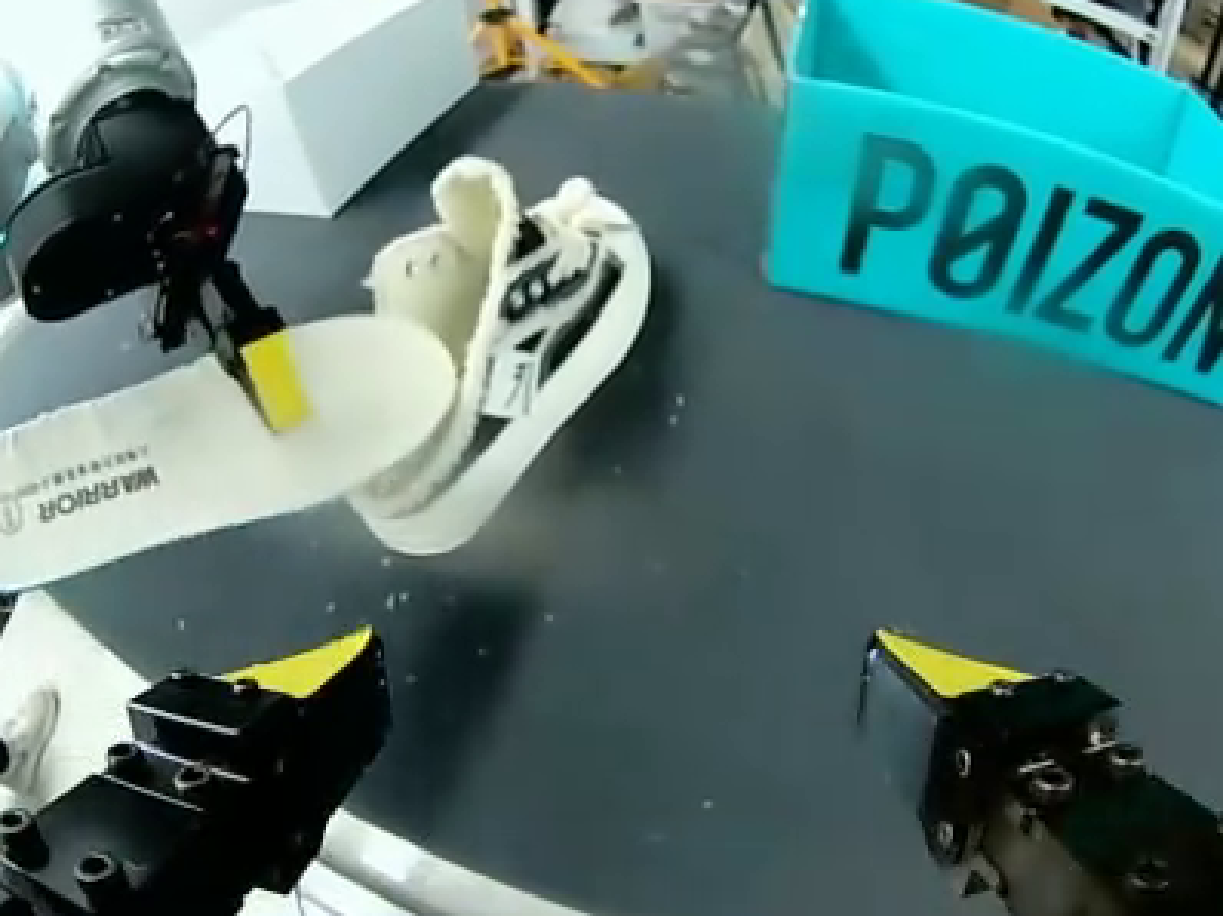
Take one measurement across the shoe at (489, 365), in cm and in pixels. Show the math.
True size ≈ 13.1 cm
Edge pixels: (374, 273), (561, 423)
Size in pixels = √((561 − 374)² + (423 − 273)²) = 240 px
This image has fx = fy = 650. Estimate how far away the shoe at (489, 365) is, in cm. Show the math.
Distance from the camera = focal length × true size / size in pixels = 650 × 13.1 / 240 = 35.5 cm
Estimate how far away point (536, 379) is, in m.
0.333
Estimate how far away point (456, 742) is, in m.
0.263
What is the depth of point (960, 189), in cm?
32.5
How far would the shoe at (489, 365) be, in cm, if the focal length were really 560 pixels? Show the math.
Distance from the camera = focal length × true size / size in pixels = 560 × 13.1 / 240 = 30.6 cm
